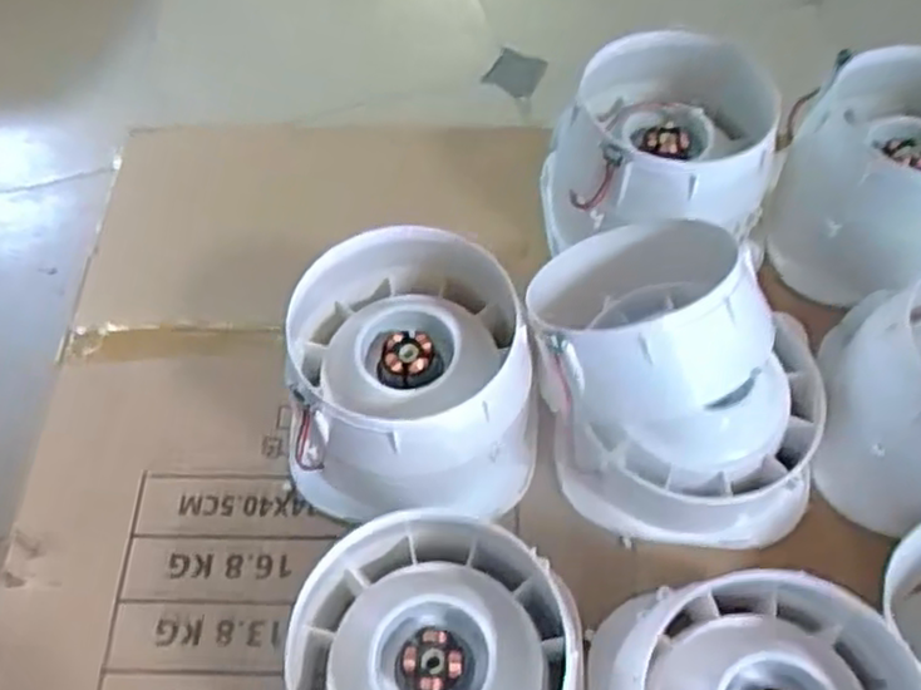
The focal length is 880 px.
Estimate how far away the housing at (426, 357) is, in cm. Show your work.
Opposite edges: (409, 226), (409, 508)
Physical size ≈ 14.9 cm
Size in the image = 508 - 226 = 282 px
Distance from the camera = focal length * physical size / size in the image = 880 * 14.9 / 282 = 46.5 cm
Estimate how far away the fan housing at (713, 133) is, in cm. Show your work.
Opposite edges: (541, 168), (774, 168)
Physical size ≈ 14.3 cm
Size in the image = 774 - 541 = 233 px
Distance from the camera = focal length * physical size / size in the image = 880 * 14.3 / 233 = 54.0 cm
